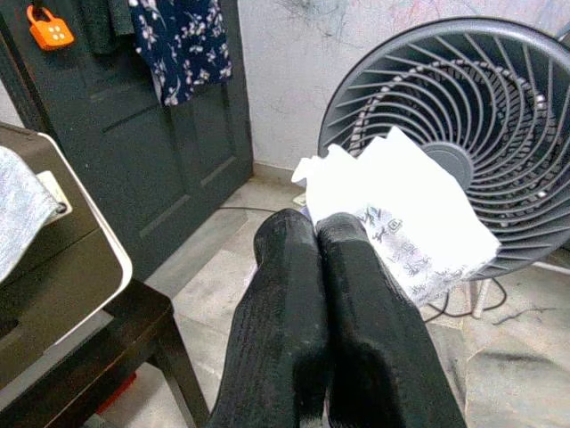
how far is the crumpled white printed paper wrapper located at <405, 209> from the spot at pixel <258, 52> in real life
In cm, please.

131.9 centimetres.

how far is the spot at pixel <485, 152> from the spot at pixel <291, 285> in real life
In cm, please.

31.8 centimetres.

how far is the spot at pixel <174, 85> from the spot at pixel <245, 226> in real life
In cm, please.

55.8 centimetres.

